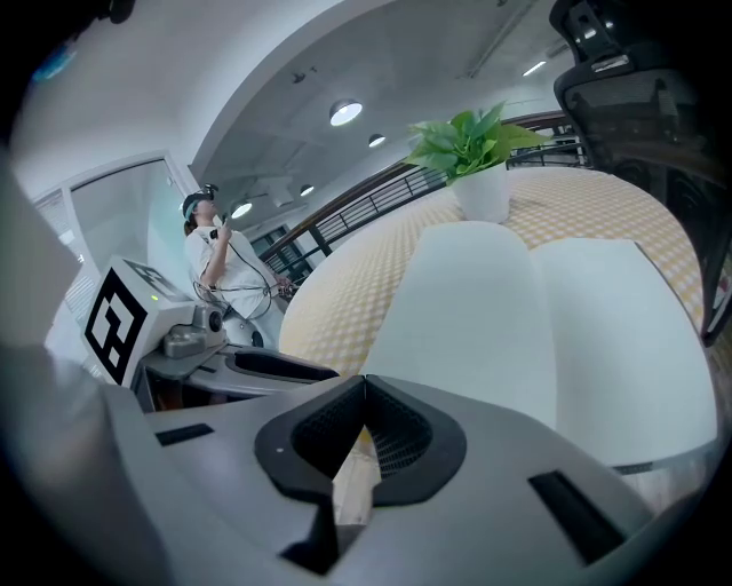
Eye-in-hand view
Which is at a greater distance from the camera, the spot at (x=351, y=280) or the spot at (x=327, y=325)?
The spot at (x=351, y=280).
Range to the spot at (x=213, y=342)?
Approx. 107 mm.
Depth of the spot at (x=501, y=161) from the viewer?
Approx. 184 mm.
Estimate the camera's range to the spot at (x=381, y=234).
Approx. 567 mm.
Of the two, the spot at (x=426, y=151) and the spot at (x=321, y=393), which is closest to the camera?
The spot at (x=321, y=393).
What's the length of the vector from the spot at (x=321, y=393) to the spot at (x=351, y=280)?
Approx. 303 mm.
